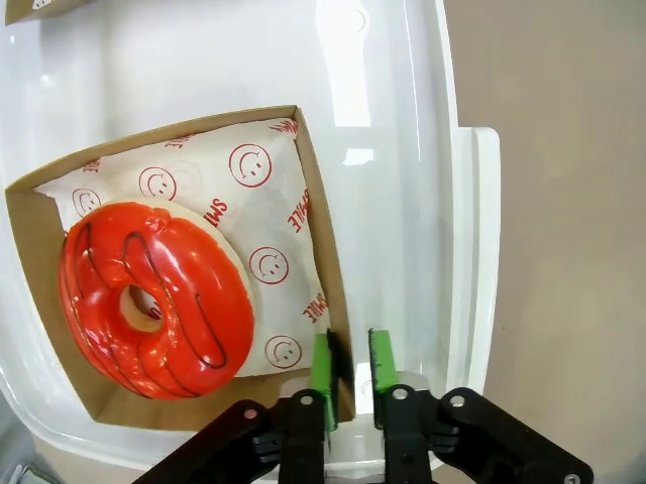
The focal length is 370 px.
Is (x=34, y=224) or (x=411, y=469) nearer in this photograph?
(x=411, y=469)

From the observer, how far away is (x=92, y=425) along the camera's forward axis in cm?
19.1

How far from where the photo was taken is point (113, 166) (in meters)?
0.138

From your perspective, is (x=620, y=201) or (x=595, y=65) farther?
(x=620, y=201)

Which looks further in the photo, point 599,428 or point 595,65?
point 599,428

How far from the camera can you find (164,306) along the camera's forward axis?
12.8cm

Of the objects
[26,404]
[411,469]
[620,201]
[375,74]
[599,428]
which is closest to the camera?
[411,469]

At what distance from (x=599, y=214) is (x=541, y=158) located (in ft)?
0.166

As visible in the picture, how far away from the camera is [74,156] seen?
0.413 feet

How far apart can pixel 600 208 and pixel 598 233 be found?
0.014 meters

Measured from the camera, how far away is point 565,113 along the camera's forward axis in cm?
14.1

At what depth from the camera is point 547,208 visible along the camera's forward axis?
0.155m

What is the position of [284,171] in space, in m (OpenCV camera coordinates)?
(-0.015, -0.029, 0.142)

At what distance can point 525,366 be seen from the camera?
182 millimetres

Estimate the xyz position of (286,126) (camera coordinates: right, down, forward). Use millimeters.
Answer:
(-14, -47, 136)

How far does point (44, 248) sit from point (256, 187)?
0.108 m

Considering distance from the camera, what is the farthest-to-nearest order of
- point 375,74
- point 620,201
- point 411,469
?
point 620,201 > point 375,74 > point 411,469

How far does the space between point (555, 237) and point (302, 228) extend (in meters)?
0.127

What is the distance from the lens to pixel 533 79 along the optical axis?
0.451 feet

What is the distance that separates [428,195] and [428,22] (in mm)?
71

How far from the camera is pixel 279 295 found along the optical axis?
0.511ft

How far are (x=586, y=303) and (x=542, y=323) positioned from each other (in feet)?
0.108

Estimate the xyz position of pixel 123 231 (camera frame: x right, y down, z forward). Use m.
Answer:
(-0.073, -0.006, 0.122)
